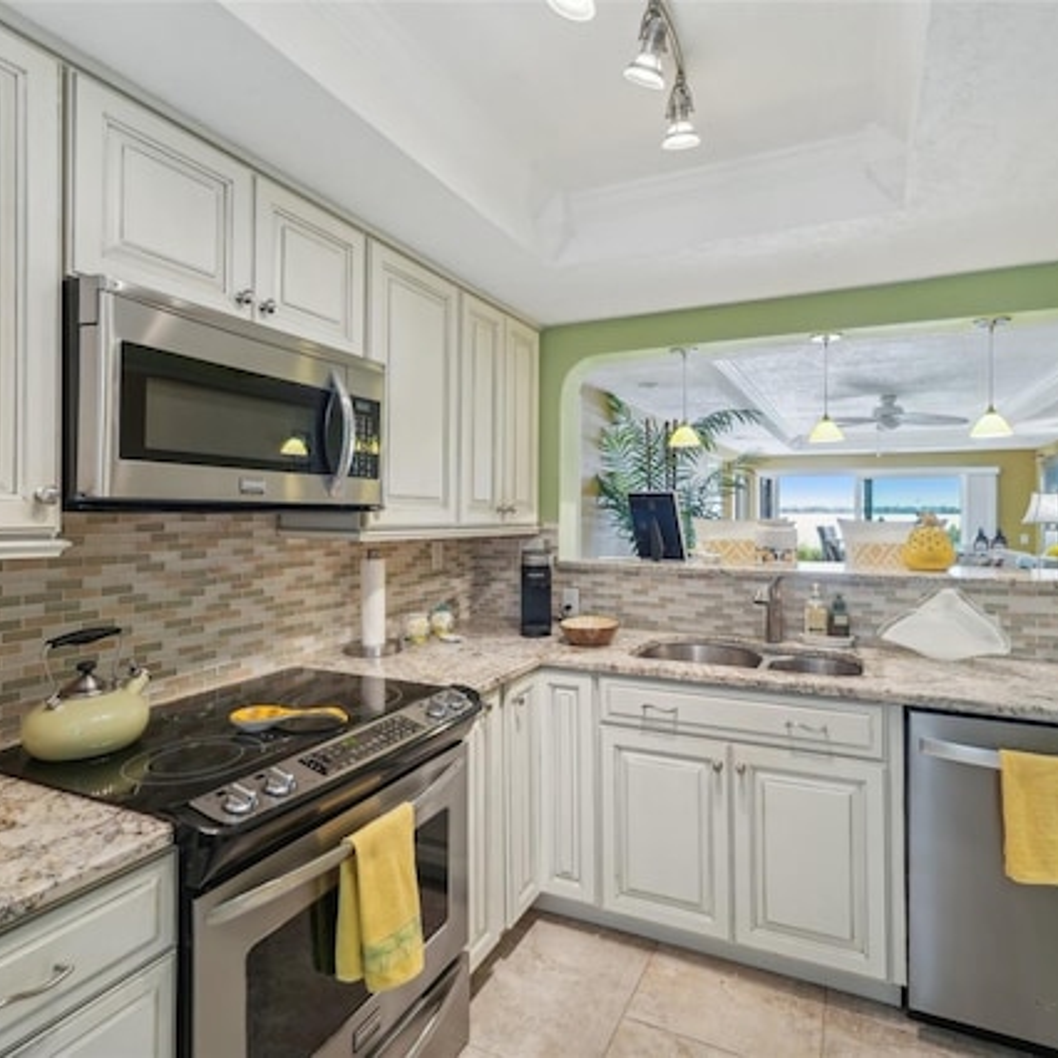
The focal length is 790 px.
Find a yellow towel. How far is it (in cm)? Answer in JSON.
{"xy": [381, 905], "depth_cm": 136.3}
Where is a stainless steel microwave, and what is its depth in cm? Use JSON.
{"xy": [209, 408], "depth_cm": 141.1}
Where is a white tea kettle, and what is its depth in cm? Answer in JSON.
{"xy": [88, 706], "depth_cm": 131.8}
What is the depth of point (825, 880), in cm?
184.8
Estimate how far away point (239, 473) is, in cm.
144.7
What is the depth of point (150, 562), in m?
1.633
